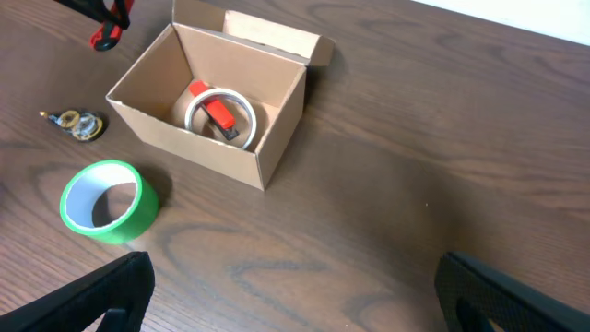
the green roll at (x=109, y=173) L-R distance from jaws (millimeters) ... left 228
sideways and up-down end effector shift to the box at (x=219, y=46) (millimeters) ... left 98, up 50
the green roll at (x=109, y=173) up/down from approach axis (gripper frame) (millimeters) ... down 92
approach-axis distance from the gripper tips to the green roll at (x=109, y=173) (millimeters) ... 256
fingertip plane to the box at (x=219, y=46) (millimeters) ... 348
